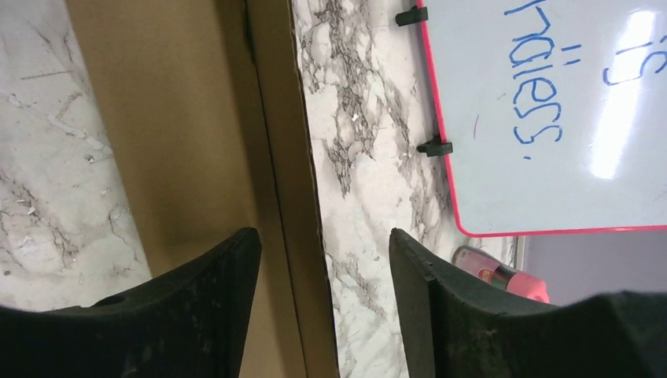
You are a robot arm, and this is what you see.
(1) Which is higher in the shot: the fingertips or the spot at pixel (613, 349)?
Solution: the fingertips
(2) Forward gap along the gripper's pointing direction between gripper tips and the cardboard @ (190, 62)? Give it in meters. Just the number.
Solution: 0.040
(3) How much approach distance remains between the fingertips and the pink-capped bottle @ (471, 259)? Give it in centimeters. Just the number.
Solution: 15.8
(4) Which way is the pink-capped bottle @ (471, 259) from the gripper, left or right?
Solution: right
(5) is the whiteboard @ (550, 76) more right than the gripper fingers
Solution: yep
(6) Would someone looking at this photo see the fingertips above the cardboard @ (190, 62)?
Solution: nope
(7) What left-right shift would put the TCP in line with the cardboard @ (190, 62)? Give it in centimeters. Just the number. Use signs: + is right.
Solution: -5.0
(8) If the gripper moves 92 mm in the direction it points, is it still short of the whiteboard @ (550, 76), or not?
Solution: yep
